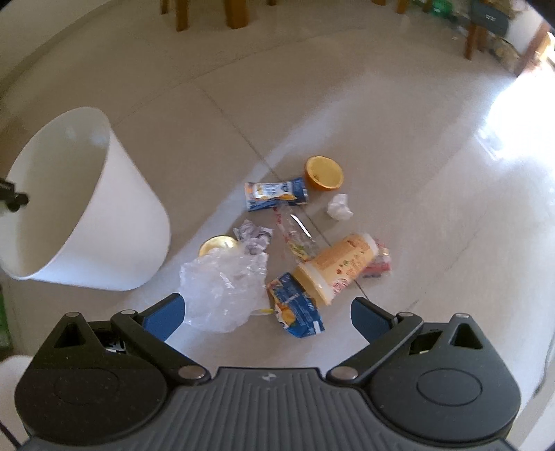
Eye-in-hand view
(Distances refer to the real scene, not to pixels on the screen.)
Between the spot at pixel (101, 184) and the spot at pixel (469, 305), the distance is sixty-seven centimetres.
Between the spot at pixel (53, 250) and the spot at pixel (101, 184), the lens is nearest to the spot at pixel (101, 184).
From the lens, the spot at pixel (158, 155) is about fifty-three centimetres away.
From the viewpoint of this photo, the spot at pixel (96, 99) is sixty-one centimetres away.
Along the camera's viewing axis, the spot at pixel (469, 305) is forty-two centimetres out.
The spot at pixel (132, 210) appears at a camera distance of twenty-nine centimetres.
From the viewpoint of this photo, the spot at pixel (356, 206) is forty-nine centimetres away.
